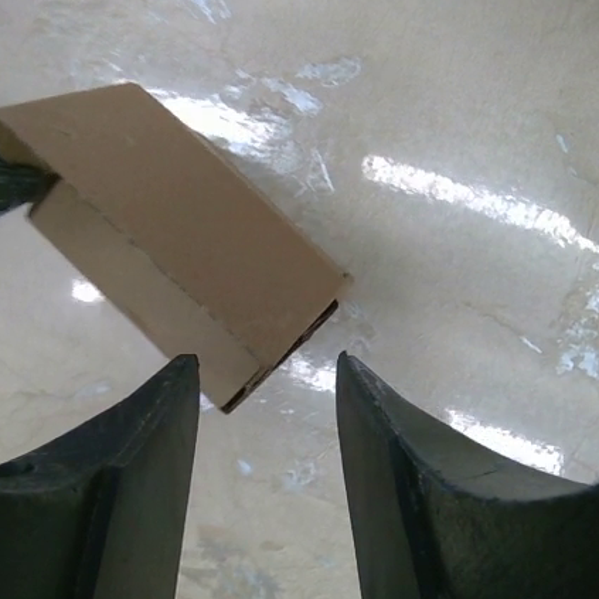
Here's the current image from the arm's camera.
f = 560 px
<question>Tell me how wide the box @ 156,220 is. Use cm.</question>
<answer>6.9 centimeters</answer>
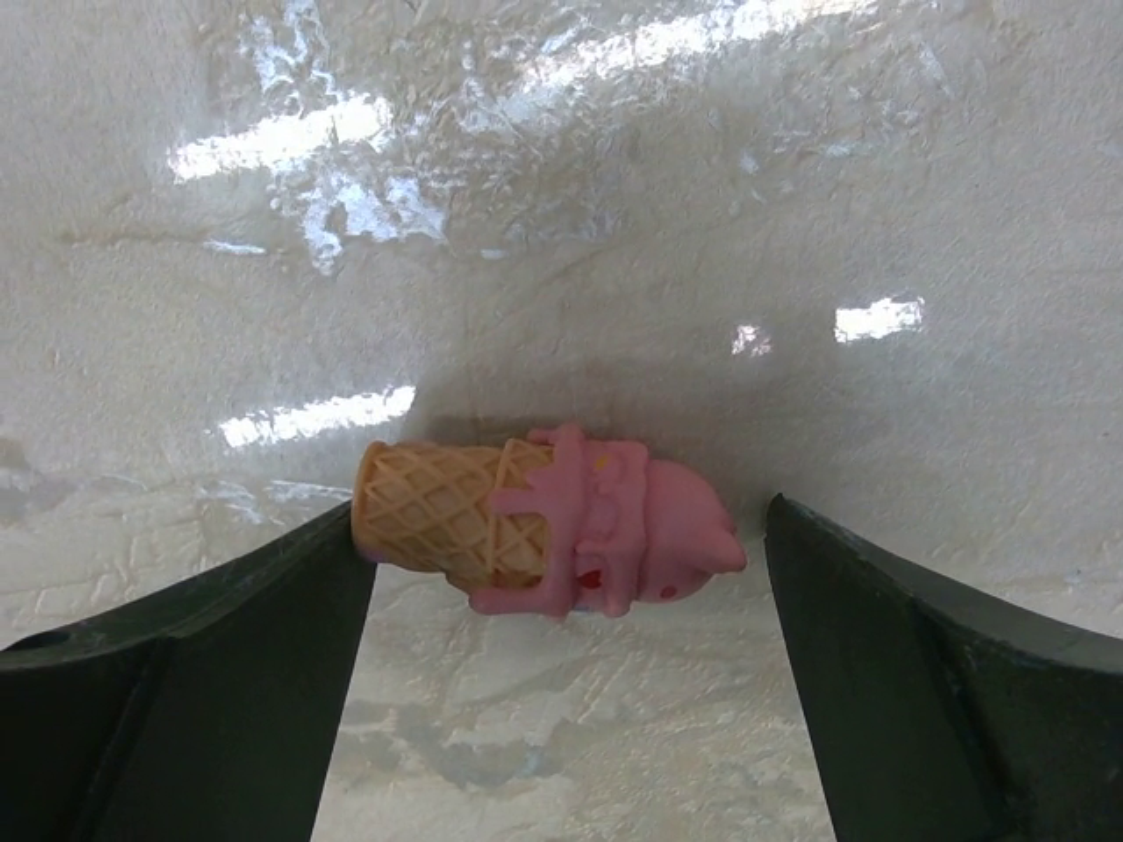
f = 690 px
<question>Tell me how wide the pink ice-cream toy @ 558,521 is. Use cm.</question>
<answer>3.5 centimeters</answer>
